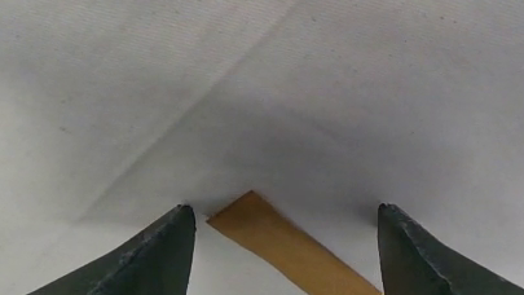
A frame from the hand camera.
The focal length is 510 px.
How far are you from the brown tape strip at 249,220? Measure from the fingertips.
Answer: About 1.2 centimeters.
